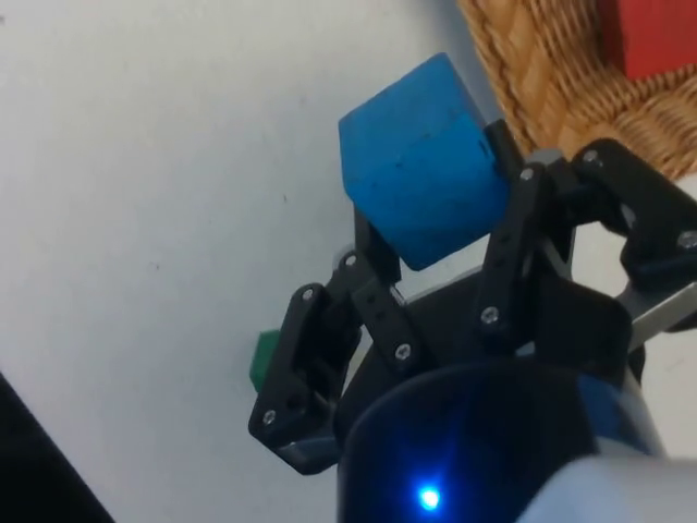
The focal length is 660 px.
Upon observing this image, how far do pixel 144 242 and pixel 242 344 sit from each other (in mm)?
110

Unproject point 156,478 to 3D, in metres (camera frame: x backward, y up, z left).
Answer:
(-0.613, -0.189, 0.179)

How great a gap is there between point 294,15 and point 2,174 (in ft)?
0.77

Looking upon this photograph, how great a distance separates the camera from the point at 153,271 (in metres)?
0.50

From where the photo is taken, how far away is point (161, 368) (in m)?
0.55

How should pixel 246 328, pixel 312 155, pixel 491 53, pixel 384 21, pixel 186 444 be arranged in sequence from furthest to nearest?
pixel 186 444
pixel 246 328
pixel 312 155
pixel 384 21
pixel 491 53

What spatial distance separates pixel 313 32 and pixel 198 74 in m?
0.08

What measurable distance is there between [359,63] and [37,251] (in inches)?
10.90

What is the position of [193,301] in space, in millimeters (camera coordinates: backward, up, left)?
(-507, -21, 121)

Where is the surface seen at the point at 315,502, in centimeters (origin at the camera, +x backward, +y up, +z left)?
(-61.5, -21.2, 3.3)

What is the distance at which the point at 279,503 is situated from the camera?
0.62 metres

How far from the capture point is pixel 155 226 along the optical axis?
1.561 ft

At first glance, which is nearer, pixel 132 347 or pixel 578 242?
pixel 578 242

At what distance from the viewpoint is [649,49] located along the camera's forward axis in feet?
1.08

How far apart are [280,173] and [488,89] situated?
0.14m

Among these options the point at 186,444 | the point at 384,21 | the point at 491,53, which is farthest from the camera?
the point at 186,444

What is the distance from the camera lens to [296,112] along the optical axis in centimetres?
42.6

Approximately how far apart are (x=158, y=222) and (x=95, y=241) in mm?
52

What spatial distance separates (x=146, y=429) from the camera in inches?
22.92

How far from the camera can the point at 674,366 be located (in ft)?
1.67

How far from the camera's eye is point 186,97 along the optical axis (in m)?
0.43

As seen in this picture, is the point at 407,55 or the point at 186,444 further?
the point at 186,444

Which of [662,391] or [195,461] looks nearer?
[662,391]
